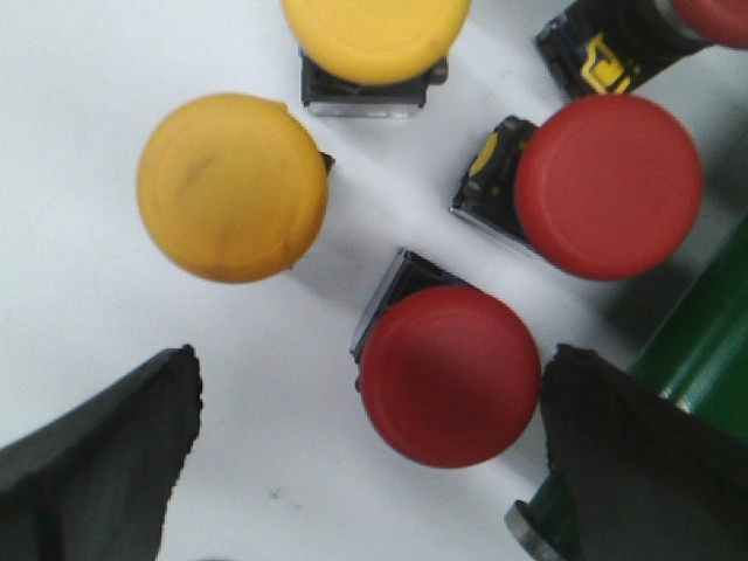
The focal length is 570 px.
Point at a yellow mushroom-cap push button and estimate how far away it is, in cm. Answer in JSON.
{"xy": [231, 174], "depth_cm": 11.4}
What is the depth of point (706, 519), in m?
0.068
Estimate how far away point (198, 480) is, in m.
0.192
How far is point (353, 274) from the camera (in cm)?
19.1
